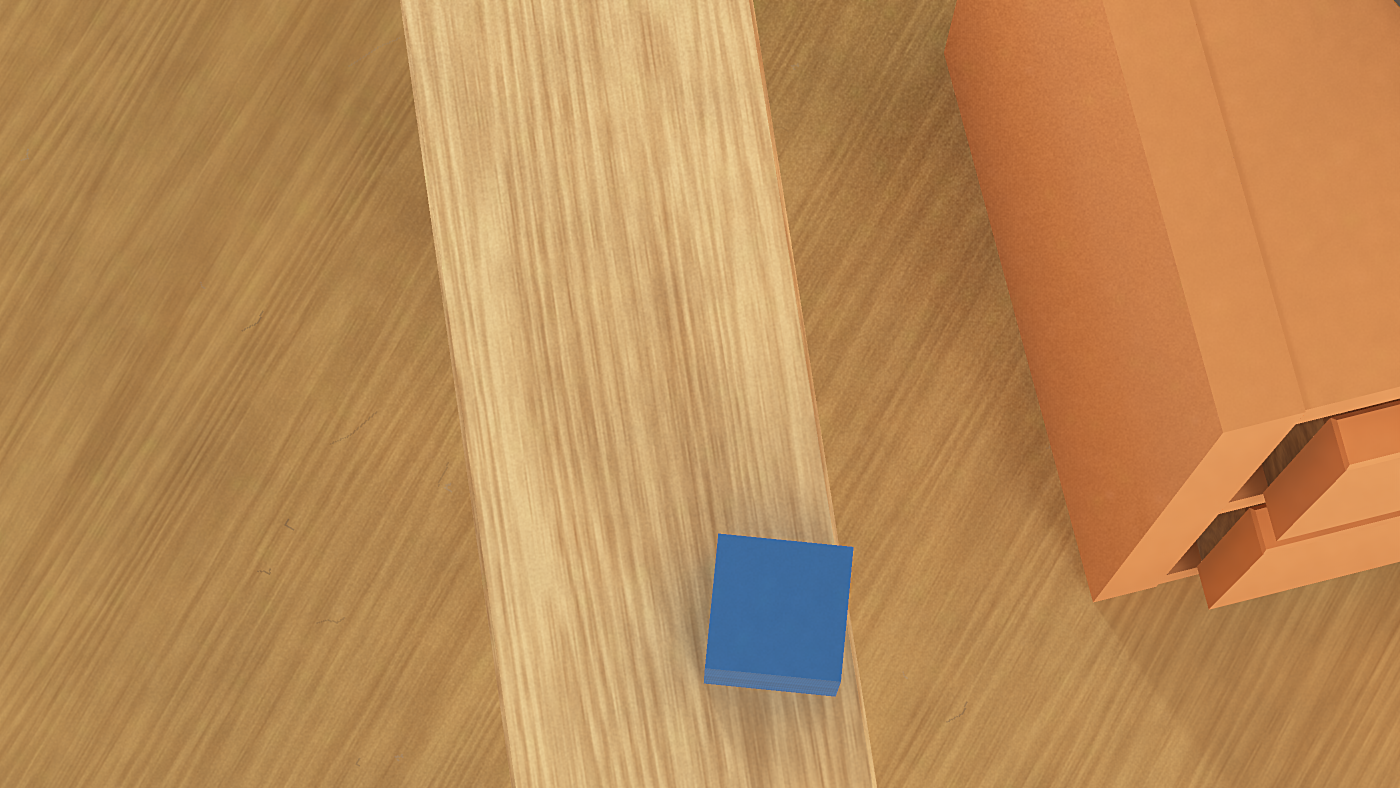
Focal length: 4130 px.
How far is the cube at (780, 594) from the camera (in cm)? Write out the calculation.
Real span ≈ 3.3 cm
Edges: (771, 689), (786, 540)
Span in pixels = √((786 − 771)² + (689 − 540)²) = 150 px
Distance from the camera = focal length × real span / span in pixels = 4130 × 3.3 / 150 = 90.9 cm
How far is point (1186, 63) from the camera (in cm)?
87.7
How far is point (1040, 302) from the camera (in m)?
1.085
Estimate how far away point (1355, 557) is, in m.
1.069
